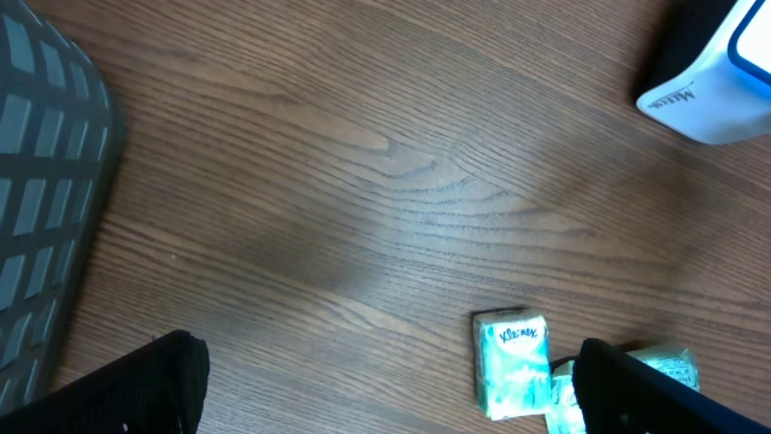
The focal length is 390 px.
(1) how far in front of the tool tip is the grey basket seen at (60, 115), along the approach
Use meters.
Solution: 0.113
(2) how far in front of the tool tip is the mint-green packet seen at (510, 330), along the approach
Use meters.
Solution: 0.150
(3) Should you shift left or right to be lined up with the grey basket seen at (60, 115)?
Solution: left
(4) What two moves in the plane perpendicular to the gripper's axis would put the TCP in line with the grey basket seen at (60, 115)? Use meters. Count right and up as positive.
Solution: [-0.153, 0.036]
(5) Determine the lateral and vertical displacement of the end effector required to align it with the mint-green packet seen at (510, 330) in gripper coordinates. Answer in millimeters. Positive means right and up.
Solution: [90, -127]
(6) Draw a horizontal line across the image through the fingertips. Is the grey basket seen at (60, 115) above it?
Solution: yes
